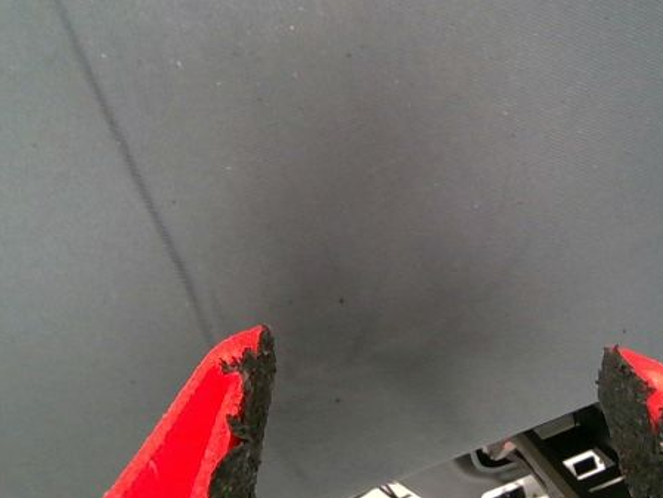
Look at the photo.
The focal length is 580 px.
measured depth of the surface at (355, 299) (mm): 199
measured depth of the surface at (170, 451) (mm): 73
distance between the surface at (170, 451) and the surface at (62, 346) (mm): 137
camera range to the surface at (480, 222) (mm): 196
the surface at (423, 132) observed depth (mm): 183
Euclidean the surface at (355, 299)–the surface at (423, 132) (mm): 61
distance the surface at (480, 222) to the surface at (28, 373) (mm): 156
